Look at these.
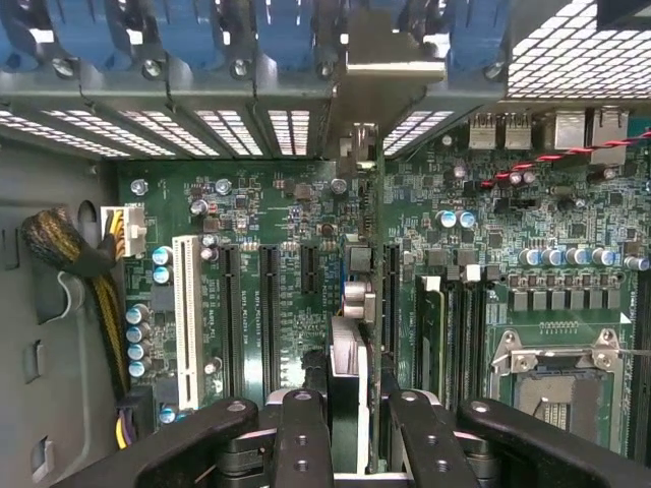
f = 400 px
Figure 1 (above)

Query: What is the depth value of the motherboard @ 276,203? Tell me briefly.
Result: Roughly 0.204 m.
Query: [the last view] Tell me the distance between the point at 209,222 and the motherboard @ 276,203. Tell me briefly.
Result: Estimated: 0.035 m.
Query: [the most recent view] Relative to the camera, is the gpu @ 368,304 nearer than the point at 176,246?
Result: Yes
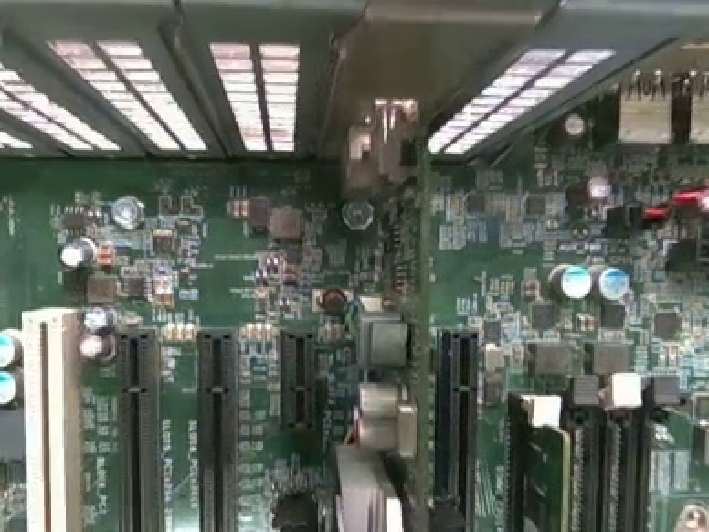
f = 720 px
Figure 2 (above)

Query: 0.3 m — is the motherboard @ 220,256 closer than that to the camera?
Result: Yes
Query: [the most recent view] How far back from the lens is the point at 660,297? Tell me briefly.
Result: Close to 0.194 m.
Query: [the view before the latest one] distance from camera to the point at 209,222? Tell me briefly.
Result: The depth is 0.202 m.
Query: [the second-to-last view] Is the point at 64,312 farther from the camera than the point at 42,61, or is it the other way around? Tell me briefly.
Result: The more distant is the point at 64,312.
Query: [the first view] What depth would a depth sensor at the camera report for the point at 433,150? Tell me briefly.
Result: The camera is 0.206 m from the point at 433,150.
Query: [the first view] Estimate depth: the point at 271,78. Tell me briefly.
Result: Estimated at 0.095 m.
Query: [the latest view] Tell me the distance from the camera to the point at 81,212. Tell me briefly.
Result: I'd say 0.180 m.
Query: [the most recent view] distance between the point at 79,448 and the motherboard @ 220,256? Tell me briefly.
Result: I'd say 0.060 m.
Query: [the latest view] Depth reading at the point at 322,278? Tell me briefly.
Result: Around 0.186 m.
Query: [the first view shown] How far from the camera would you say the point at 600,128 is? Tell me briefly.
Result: The point at 600,128 sits about 0.180 m away.
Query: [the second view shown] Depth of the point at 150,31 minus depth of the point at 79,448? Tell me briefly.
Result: That's about -0.090 m.
